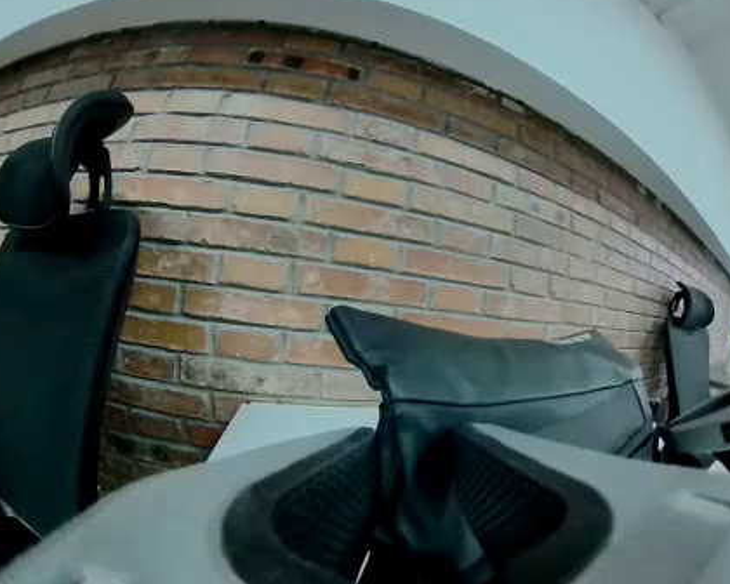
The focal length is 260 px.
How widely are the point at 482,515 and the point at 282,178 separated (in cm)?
47.9

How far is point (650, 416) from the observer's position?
116mm

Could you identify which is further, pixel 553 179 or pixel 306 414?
pixel 553 179

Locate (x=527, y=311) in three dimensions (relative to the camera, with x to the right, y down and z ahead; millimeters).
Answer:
(350, 42, 496)

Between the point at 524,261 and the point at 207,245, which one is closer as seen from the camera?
the point at 207,245

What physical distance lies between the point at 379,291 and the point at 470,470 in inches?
14.88

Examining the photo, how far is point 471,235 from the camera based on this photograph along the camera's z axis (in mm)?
472

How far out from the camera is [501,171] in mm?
479

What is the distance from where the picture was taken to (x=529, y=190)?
1.609 feet

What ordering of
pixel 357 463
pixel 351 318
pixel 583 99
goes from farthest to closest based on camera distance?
pixel 583 99 → pixel 351 318 → pixel 357 463

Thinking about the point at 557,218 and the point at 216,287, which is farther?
the point at 557,218

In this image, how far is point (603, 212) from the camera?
0.531 metres

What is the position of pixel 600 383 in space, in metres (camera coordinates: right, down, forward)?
(0.150, 0.059, 0.121)

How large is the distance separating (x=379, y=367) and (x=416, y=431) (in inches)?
1.13

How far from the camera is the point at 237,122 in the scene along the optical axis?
0.408 meters

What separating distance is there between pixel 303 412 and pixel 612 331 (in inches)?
32.74

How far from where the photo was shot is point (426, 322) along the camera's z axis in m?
0.463

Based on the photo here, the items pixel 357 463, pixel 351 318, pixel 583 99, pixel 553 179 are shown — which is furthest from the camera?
pixel 553 179

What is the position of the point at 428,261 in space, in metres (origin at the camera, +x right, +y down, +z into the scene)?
(0.113, -0.056, 0.461)

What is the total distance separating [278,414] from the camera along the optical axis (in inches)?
15.59

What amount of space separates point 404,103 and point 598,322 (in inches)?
28.57

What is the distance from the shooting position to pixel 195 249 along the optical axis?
15.98 inches

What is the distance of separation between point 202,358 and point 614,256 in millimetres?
1009
